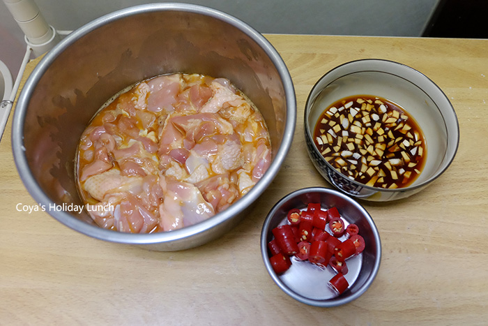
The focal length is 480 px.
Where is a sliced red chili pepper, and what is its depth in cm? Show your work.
Location: (286, 239)
Opposite edges: (279, 226), (293, 254)
Apparent size = √((293 - 279)² + (254 - 226)²) = 31 px
Actual size ≈ 2.4 cm
Distance = focal length × actual size / apparent size = 480 × 2.4 / 31 = 37.2 cm
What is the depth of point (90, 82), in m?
0.418
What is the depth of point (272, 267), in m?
0.359
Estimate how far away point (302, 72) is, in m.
0.454
